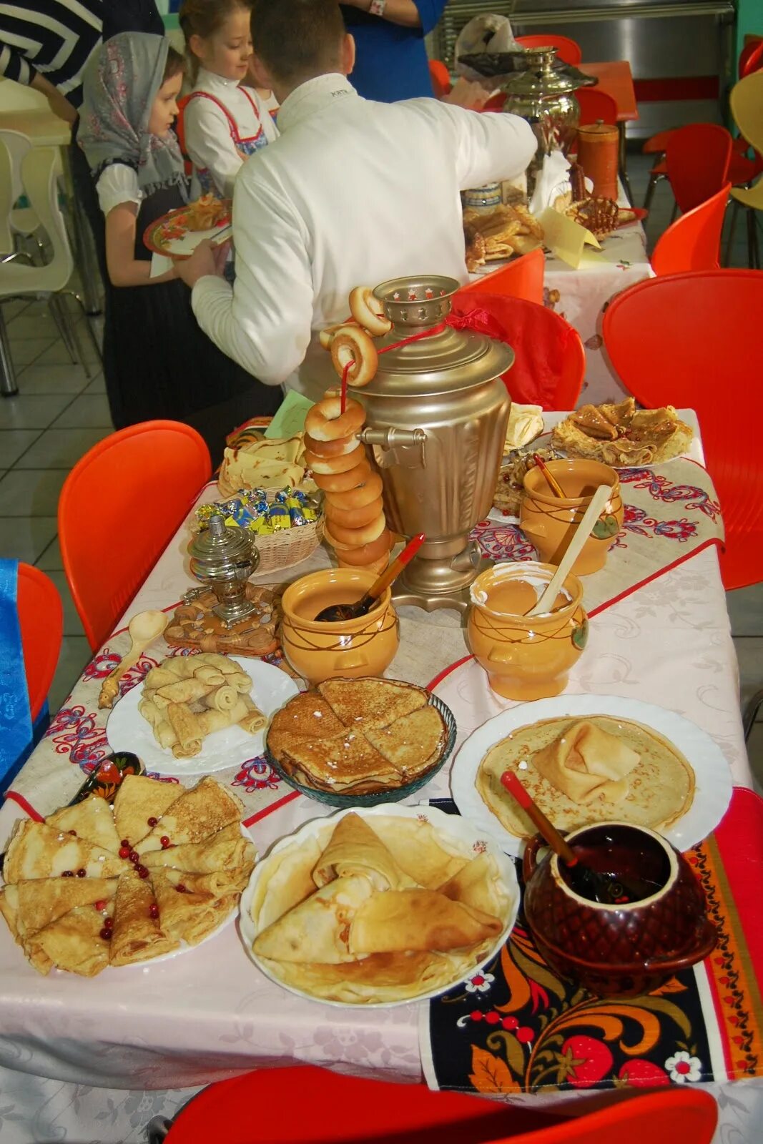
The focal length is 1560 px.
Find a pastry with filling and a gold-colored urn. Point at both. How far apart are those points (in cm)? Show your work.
Pastry with filling: pixel (588, 775), depth ≈ 164.1 cm
Gold-colored urn: pixel (435, 435), depth ≈ 185.0 cm
Offset in the image plane ≈ 40.7 cm
Depth offset = 185.0 − 164.1 = 20.9 cm
Straight-line distance = √(offset in the image plane² + depth offset²) = √(40.7² + 20.9²) = 45.8 cm
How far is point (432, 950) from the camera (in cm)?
146.6
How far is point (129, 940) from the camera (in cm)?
151.3
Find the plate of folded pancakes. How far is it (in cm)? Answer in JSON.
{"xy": [379, 906], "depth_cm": 147.8}
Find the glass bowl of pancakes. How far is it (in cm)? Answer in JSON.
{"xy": [360, 741], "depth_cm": 168.4}
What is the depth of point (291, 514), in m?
2.14
